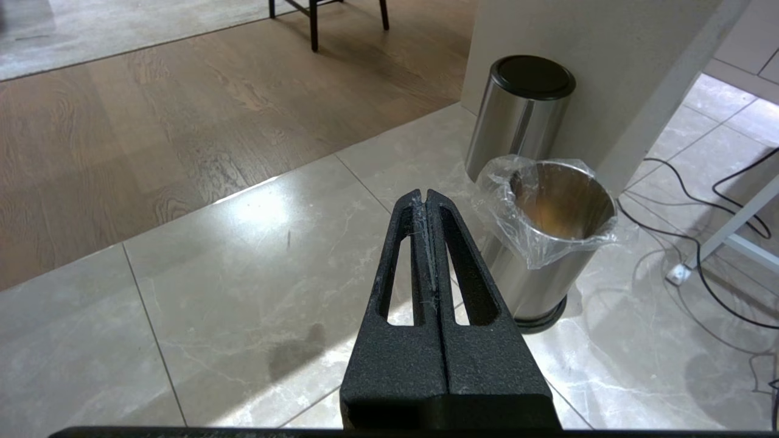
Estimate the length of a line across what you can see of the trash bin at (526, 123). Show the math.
Real size ≈ 19.7 cm
Edge pixels: (479, 111), (556, 132)
Size in pixels = √((556 - 479)² + (132 - 111)²) = 80 px
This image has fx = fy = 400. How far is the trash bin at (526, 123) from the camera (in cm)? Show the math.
Distance from the camera = focal length · real size / size in pixels = 400 · 19.7 / 80 = 98.5 cm
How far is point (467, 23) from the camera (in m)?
1.908
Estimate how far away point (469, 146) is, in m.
1.177
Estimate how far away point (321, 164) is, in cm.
119.2
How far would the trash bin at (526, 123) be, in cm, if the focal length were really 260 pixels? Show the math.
Distance from the camera = focal length · real size / size in pixels = 260 · 19.7 / 80 = 64.0 cm
